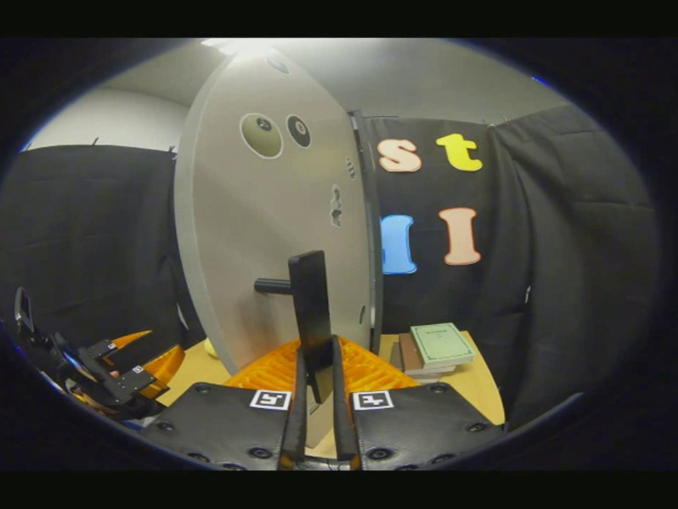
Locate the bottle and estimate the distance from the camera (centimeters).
Not in this picture
What's the distance to the point at column 435, row 410 from the camera position in centimeters? Just the number.
5.9
Locate the door handle and estimate the distance from the camera (centimeters).
column 311, row 318, 11.6 centimeters
